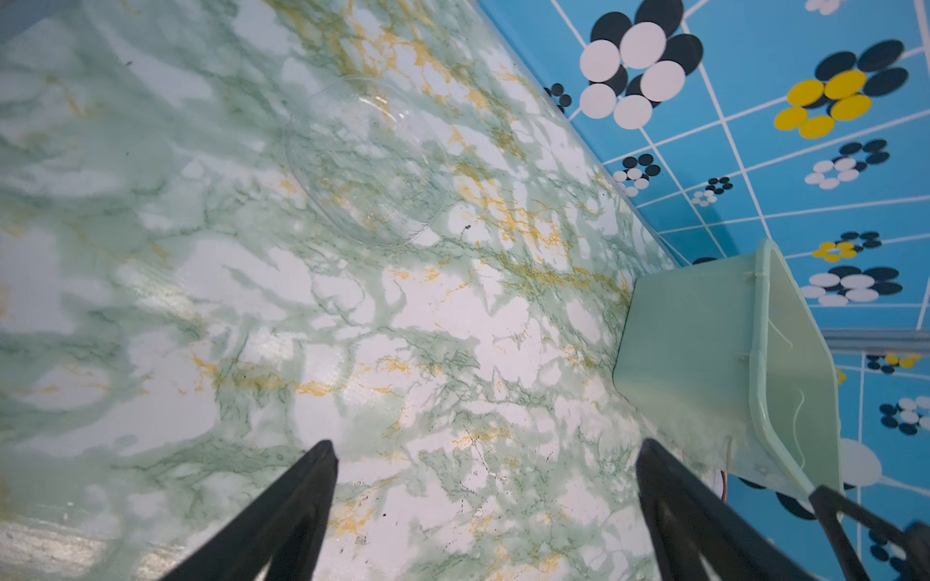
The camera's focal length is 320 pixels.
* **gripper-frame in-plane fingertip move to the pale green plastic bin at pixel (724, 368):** right by 29.3 centimeters and down by 18.4 centimeters
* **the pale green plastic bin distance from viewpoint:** 39.1 centimeters
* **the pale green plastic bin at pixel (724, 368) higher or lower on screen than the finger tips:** higher
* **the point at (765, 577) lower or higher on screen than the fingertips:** lower
